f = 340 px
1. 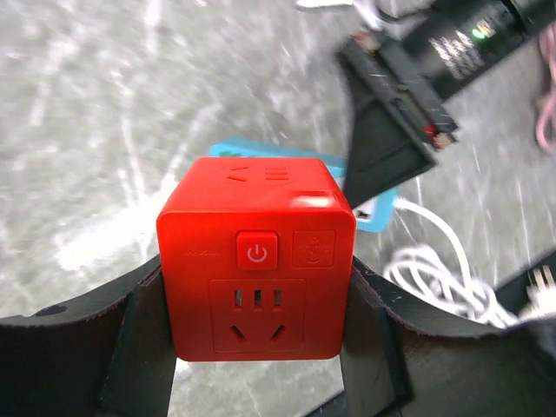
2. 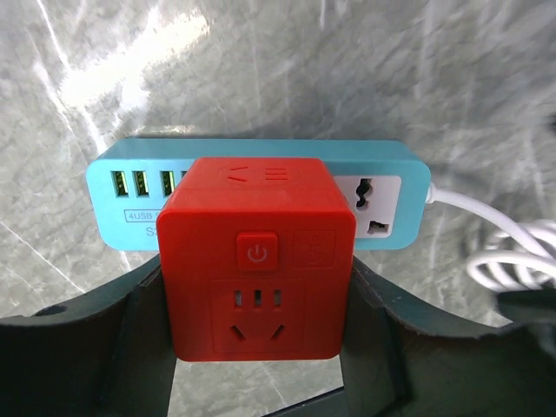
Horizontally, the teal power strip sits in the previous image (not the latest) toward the right.
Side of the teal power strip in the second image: left.
